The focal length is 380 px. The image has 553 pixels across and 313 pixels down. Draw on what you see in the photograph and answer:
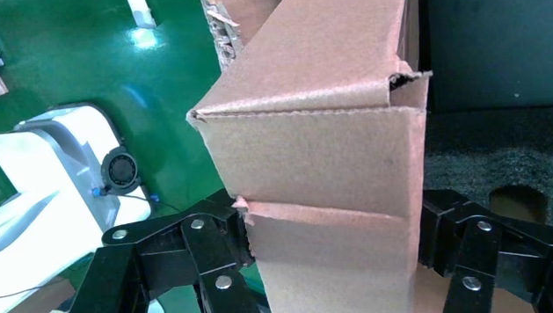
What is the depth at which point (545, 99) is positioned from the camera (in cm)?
40.9

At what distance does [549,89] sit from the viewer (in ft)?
1.319

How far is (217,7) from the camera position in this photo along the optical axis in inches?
8.38

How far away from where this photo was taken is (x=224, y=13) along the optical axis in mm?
217

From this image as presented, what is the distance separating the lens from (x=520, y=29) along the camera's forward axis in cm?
38.7

